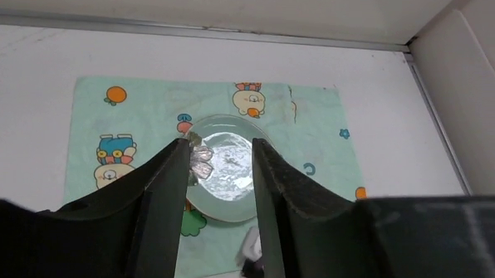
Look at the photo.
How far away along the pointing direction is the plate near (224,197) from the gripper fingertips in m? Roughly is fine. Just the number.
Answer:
0.16
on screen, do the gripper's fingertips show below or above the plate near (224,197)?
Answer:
above
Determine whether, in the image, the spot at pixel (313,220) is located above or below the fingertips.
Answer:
below
